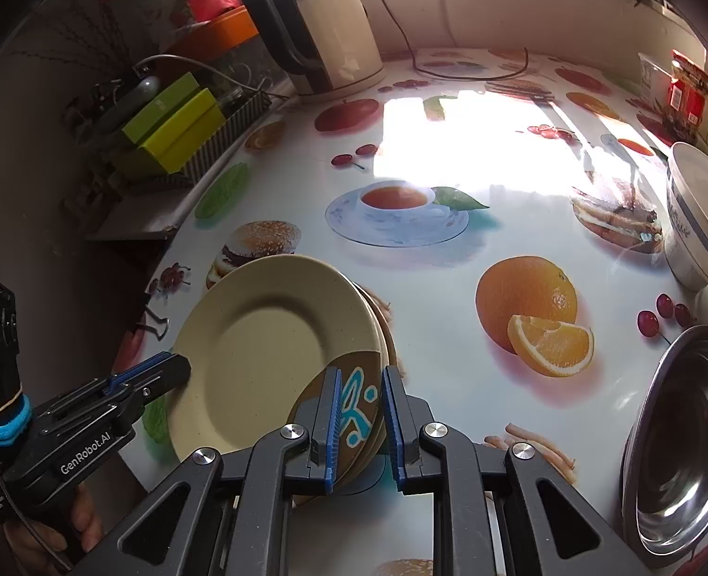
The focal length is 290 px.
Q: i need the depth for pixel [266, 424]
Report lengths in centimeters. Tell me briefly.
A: Relative to the camera, pixel [266, 424] sits at a depth of 13.7 centimeters.
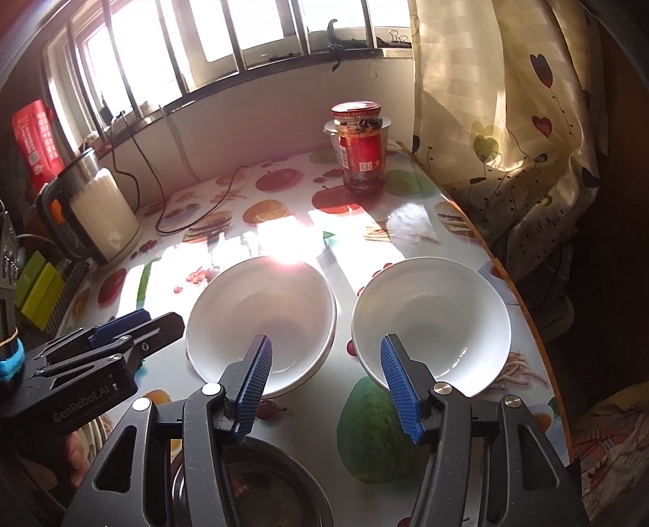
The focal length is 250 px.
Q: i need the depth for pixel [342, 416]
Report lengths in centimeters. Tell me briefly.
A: Relative to the camera, pixel [342, 416] sits at a depth of 17.4 centimeters.
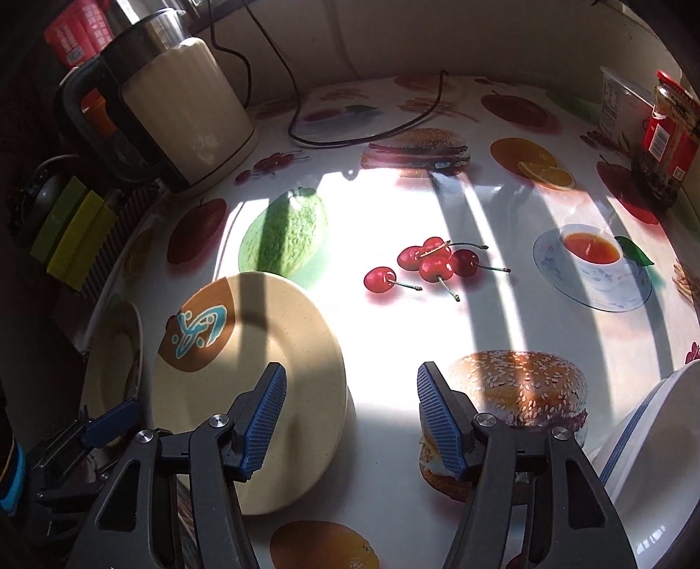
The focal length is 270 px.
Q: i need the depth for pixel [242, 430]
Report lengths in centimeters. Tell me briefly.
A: Relative to the camera, pixel [242, 430] sits at a depth of 7.1 centimeters.
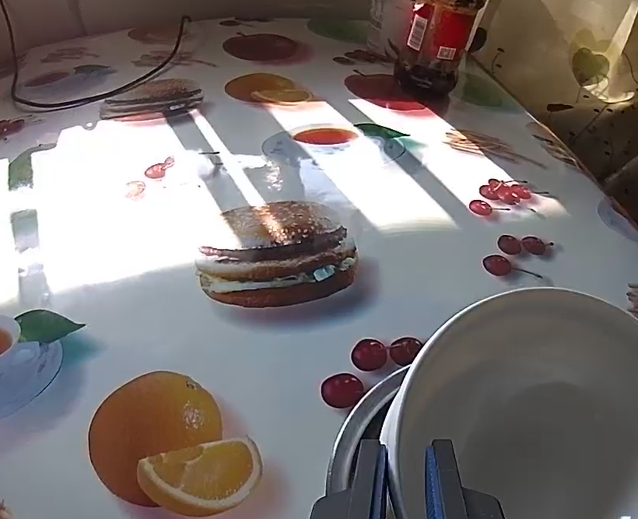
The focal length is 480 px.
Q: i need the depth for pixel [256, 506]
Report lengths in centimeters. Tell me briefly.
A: Relative to the camera, pixel [256, 506] sits at a depth of 18.0 centimeters.
